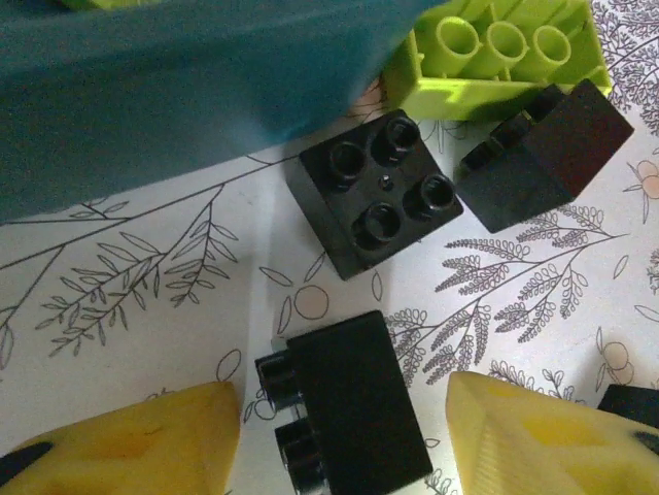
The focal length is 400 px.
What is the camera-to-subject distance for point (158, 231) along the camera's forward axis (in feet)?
0.326

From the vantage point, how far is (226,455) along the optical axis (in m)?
0.082

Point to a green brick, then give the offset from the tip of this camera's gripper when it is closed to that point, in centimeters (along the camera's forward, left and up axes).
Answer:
(505, 53), offset (2.4, -4.9, 9.2)

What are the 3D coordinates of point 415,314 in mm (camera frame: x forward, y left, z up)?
(112, -23, -18)

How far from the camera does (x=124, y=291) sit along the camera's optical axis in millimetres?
95

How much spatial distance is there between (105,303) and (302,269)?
48 mm

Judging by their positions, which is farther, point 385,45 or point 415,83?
point 415,83

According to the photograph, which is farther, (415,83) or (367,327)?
(415,83)

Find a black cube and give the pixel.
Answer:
[376,197]

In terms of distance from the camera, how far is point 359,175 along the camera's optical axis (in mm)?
90

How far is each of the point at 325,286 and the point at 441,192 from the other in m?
0.038

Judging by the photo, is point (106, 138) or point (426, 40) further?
point (426, 40)

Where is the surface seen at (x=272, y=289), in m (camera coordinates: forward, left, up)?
(0.103, 0.016, -0.011)

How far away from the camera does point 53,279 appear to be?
3.60 inches

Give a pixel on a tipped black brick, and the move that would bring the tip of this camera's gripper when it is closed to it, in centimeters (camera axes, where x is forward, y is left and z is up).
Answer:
(546, 155), offset (0.1, -4.9, 5.6)

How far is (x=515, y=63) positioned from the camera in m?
0.113

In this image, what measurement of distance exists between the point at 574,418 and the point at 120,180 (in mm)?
97

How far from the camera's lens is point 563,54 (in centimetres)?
11.8

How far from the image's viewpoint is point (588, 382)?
0.397 feet

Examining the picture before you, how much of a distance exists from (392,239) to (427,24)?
63mm
